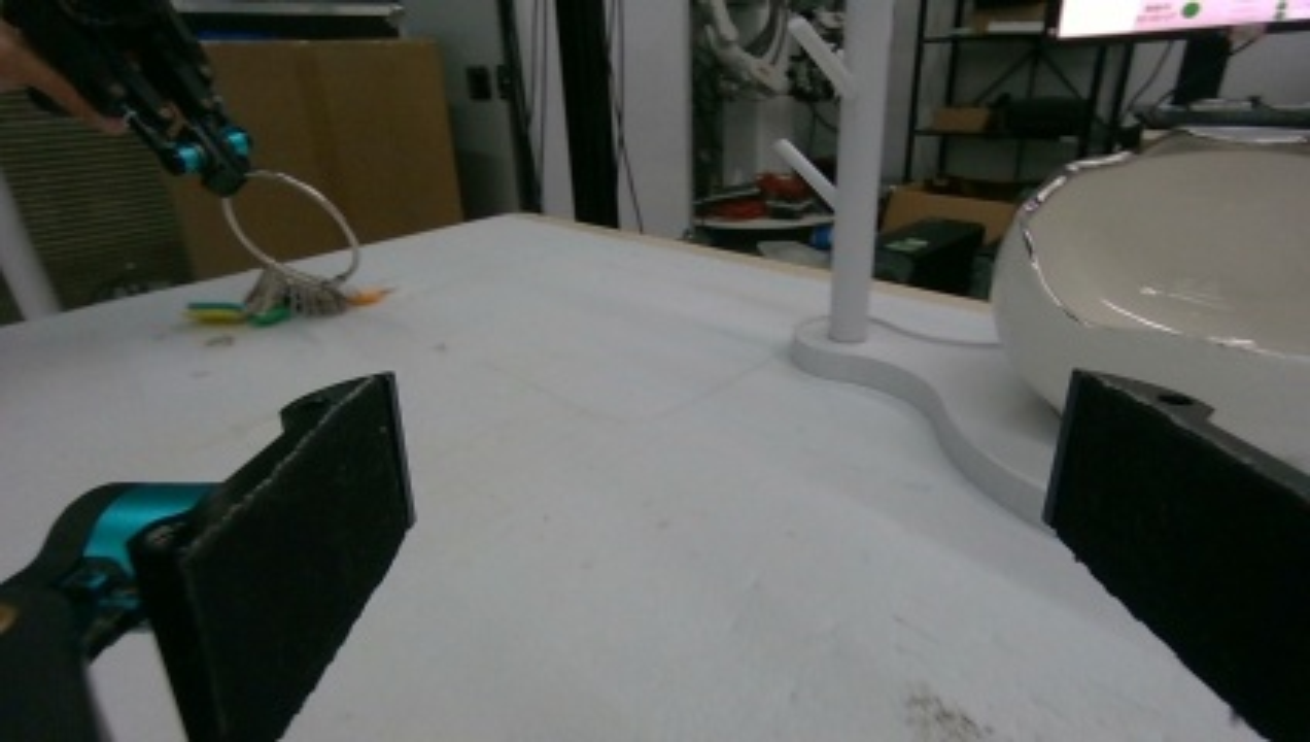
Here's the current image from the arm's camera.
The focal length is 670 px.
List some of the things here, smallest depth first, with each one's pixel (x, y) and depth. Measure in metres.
1. white mug tree stand: [990, 425]; 0.263 m
2. white ceramic bowl: [1181, 264]; 0.275 m
3. cardboard box: [359, 122]; 1.834 m
4. cardboard box: [990, 205]; 2.311 m
5. black metal shelf: [1092, 75]; 2.368 m
6. cardboard box: [950, 119]; 2.612 m

